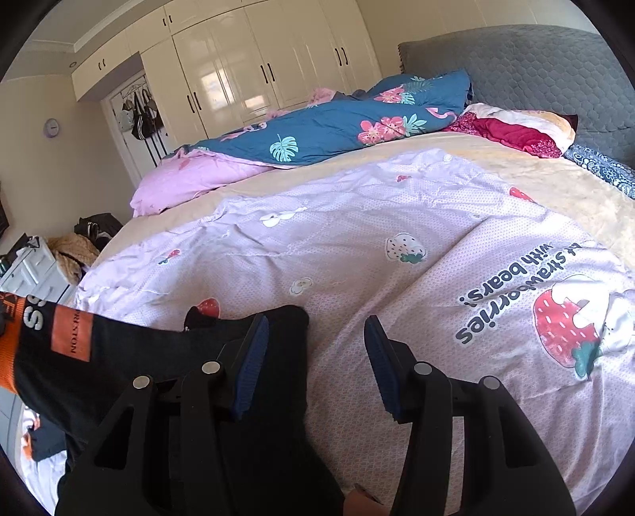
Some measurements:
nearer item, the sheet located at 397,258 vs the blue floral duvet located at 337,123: sheet
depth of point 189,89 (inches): 70.2
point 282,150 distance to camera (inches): 32.8
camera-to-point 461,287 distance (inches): 9.3
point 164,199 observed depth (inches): 38.6
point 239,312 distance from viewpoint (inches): 12.2
